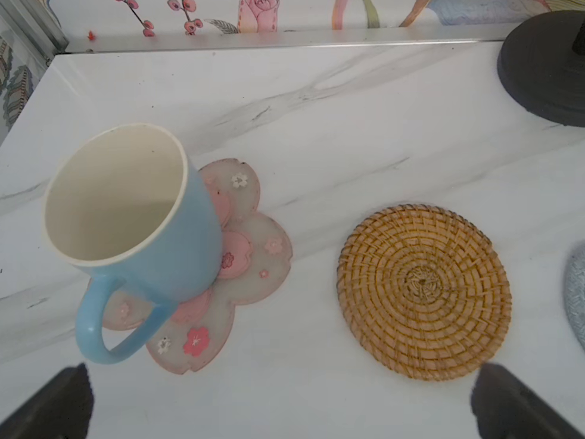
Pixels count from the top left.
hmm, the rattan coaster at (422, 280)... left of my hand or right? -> right
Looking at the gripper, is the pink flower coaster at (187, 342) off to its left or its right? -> left
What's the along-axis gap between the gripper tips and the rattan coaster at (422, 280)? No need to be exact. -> 14 cm
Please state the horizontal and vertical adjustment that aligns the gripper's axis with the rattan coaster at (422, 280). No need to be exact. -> right: 9 cm, down: 9 cm
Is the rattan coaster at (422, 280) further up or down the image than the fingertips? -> up
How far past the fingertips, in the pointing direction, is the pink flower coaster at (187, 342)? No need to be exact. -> 13 cm
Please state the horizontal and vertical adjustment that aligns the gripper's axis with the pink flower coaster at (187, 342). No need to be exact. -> left: 6 cm, down: 13 cm
